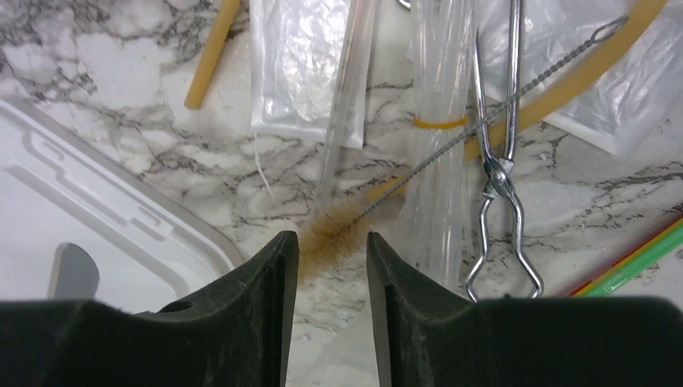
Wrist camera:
What depth would a depth sensor at the camera report for the spot at pixel x=225, y=118? Answer in millimeters. Answer in JSON. Answer: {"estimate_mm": 187}
How far does the camera sit from the spot at pixel x=195, y=31? Answer in millimeters. Answer in JSON. Answer: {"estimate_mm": 175}
Work out which of the spot at pixel x=296, y=301 and the spot at pixel x=438, y=105 is closer to the camera. Answer in JSON. Answer: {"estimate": "spot at pixel x=438, y=105"}
